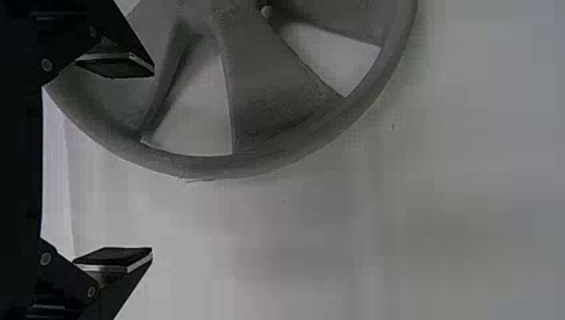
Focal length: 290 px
What's the range from the camera to the surface at (x=483, y=83)? Give it in cm. Roughly is fine. Format: JSON -> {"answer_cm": 23}
What's the distance from my viewpoint to the wheel @ (x=267, y=100)? Give it in cm. Roughly is fine. Format: JSON -> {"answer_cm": 22}
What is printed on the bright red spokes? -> The spokes are grey, not red, and no printing is visible.
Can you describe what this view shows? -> A grey wheel-like object with wide spokes is partly in view at the top, against a plain pale surface. Two dark gripper jaws reach in from the left edge. The rest of the view is mostly empty.
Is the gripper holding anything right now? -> No, its jaws are open and nothing is clamped between them.
How far off is the wheel @ (x=267, y=100) from the surface at (x=143, y=256)? Give it in cm. Roughly is fine. Format: JSON -> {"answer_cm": 14}
